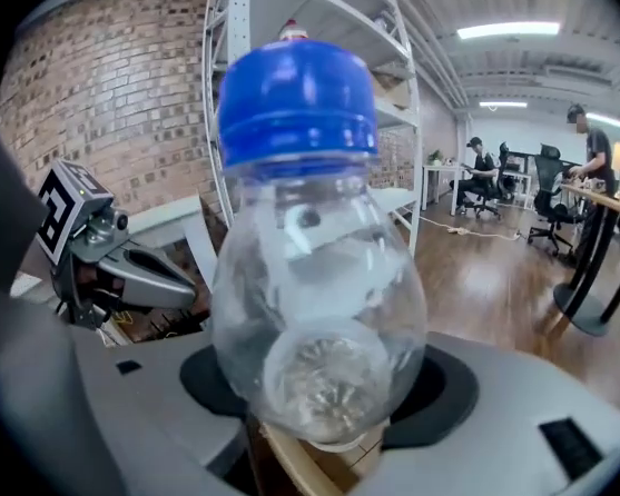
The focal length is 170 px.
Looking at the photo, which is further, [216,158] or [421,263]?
[421,263]

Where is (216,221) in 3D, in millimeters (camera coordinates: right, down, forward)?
(-521, -140, 876)

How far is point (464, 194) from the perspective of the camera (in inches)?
78.48

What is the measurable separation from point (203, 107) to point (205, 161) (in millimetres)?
297

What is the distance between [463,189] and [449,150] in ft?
6.967

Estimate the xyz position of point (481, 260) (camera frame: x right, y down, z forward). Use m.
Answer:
(1.458, 0.133, 1.036)

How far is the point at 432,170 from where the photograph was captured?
2.116 meters

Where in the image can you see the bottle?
(314, 281)

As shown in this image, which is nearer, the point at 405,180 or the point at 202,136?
the point at 202,136

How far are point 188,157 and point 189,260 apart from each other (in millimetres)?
556

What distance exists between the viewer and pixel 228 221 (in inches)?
34.13

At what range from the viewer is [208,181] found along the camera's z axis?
792 mm

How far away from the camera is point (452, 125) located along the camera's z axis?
9.395ft

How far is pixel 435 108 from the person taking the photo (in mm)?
2149

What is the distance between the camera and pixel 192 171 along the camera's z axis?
0.726 m

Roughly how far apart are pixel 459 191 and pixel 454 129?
3.025 metres

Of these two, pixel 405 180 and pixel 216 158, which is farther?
pixel 405 180

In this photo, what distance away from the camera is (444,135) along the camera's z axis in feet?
8.640
